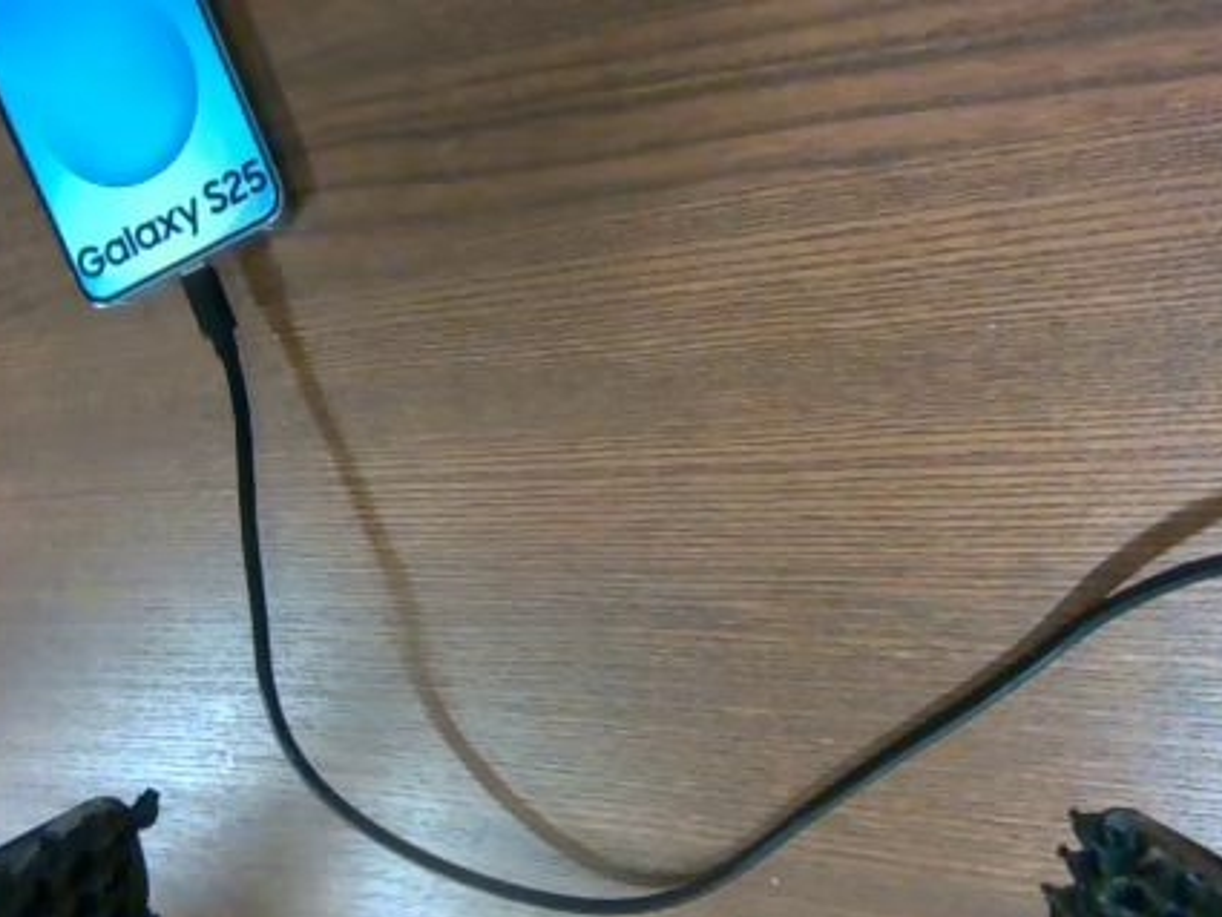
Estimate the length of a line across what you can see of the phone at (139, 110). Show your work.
Real span ≈ 6.1 cm
Edges: (24, 159), (234, 71)
Apparent span = √((234 − 24)² + (159 − 71)²) = 228 px
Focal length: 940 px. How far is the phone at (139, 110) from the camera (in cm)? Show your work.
Depth = focal length × real span ÷ apparent span = 940 × 6.1 ÷ 228 = 25.1 cm
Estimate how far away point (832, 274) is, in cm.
21.3
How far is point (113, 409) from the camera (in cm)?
30.6
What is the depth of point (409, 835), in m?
0.295
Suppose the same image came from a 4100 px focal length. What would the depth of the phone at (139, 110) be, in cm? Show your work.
Depth = focal length × real span ÷ apparent span = 4100 × 6.1 ÷ 228 = 109.7 cm
